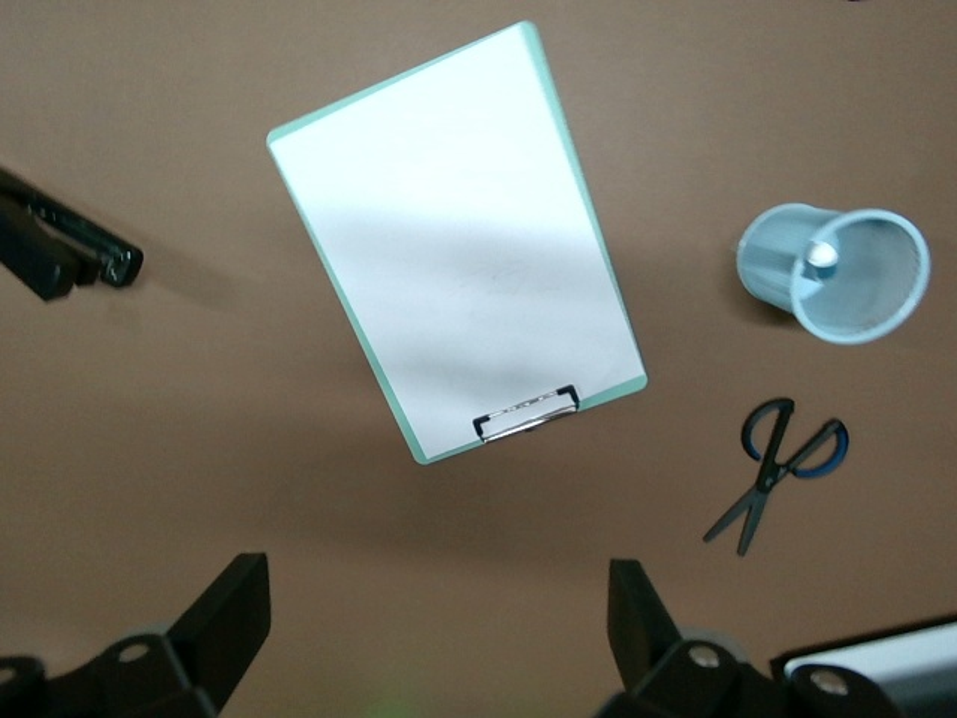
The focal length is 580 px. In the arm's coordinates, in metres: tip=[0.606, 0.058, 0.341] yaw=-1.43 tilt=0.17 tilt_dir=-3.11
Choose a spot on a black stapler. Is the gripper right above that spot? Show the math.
Black stapler: at (51, 246)
Spot straight below the gripper: (472, 318)
Gap right in the picture ≈ -0.297 m
Gap up in the picture ≈ 0.070 m
Picture right, in the arm's axes = (cos(yaw), sin(yaw)) = (cos(-1.43), sin(-1.43)) = (0.140, -0.990)
Picture up, in the arm's axes = (-sin(yaw), cos(yaw)) = (0.990, 0.140)
Move = gap right × picture right + gap up × picture up = -0.297 × (0.140, -0.990) + 0.070 × (0.990, 0.140) = (0.028, 0.304) m
New position = tip + move = (0.606, 0.058) + (0.028, 0.304) = (0.634, 0.362) m
Length of the move = √(0.028² + 0.304²) = 0.305 m
Lined up (within 0.02 m)? 0.305 ≥ 0.02, so no
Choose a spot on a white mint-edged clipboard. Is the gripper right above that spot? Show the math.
White mint-edged clipboard: at (437, 183)
Spot straight below the gripper: (472, 318)
Gap right in the picture ≈ -0.027 m
Gap up in the picture ≈ 0.110 m
Picture right, in the arm's axes = (cos(yaw), sin(yaw)) = (cos(-1.43), sin(-1.43)) = (0.140, -0.990)
Picture up, in the arm's axes = (-sin(yaw), cos(yaw)) = (0.990, 0.140)
Move = gap right × picture right + gap up × picture up = -0.027 × (0.140, -0.990) + 0.110 × (0.990, 0.140) = (0.105, 0.042) m
New position = tip + move = (0.606, 0.058) + (0.105, 0.042) = (0.711, 0.100) m
Length of the move = √(0.105² + 0.042²) = 0.113 m
Lined up (within 0.02 m)? 0.113 ≥ 0.02, so no
